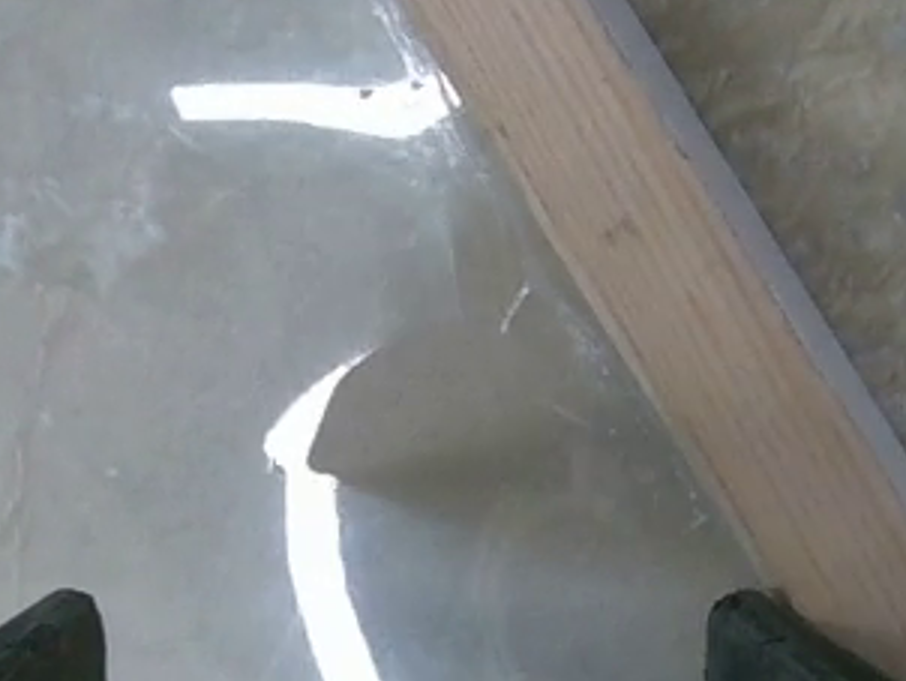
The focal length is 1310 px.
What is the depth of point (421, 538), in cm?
16.8
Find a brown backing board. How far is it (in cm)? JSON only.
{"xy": [523, 16], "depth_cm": 12.8}
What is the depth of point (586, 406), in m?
0.156
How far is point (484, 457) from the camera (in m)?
0.162
